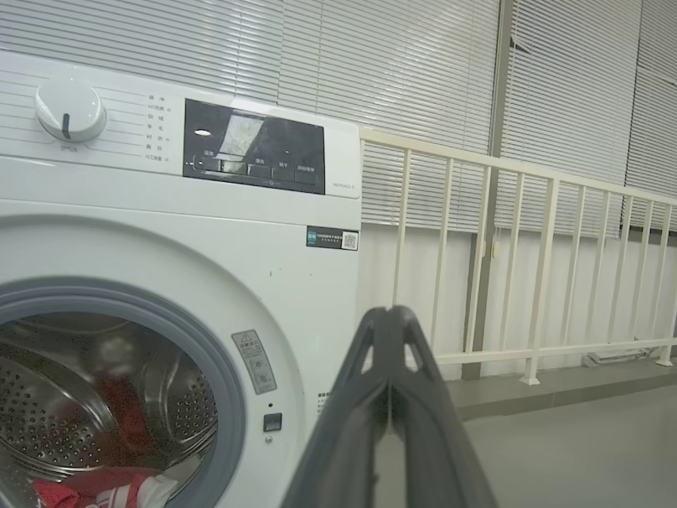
[request] Could you estimate how far the white railing at pixel (564,277) is from the camera?
[reply] 1.9 metres
[request] 3.6 metres: is the surface at (537,222) farther than that from the camera?
[reply] no
[request] Distance of the surface at (20,105) from the lens?
[reply] 0.4 metres
[request] For the log: distance between the white railing at pixel (564,277) and the surface at (621,255)?
[reply] 0.5 metres
[request] Estimate how far from the lens the surface at (621,255) is.
[reply] 2.1 metres
[request] What depth does the camera see the surface at (638,106) at?
[reply] 2.1 metres
[request] Distance of the surface at (188,484) from the lens?
[reply] 0.5 metres
